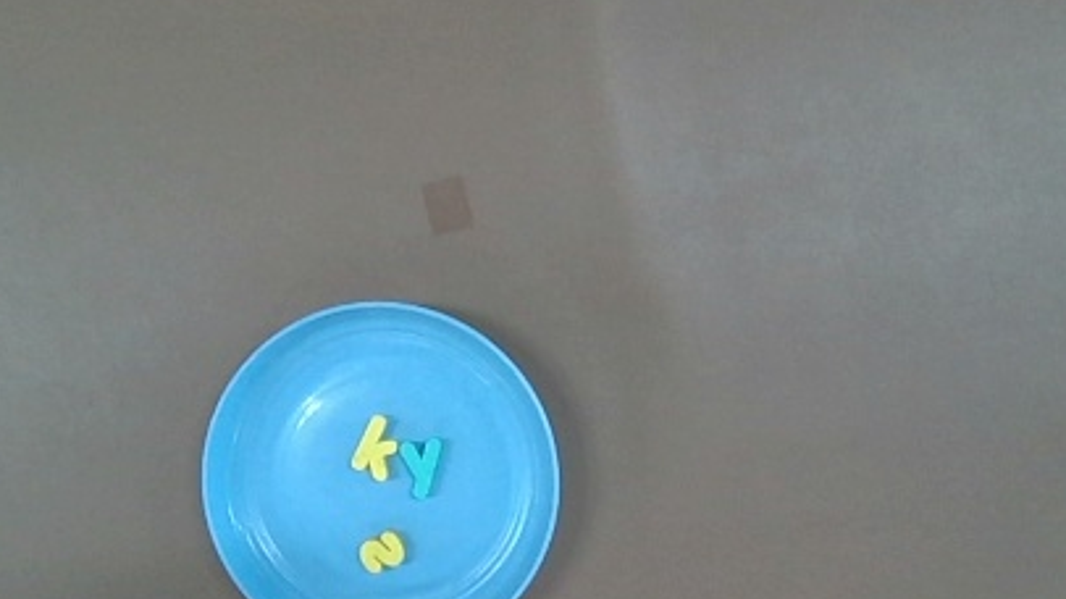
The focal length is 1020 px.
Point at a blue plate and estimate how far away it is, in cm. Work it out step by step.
Pixel: (298, 513)
Opposite edges: (203, 480), (557, 480)
Size in the image = 557 - 203 = 354 px
True size ~ 19.6 cm
Depth = focal length * true size / size in the image = 1020 * 19.6 / 354 = 56.5 cm
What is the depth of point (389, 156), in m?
0.574
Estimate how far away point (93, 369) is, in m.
0.587
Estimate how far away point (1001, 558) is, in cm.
57.1
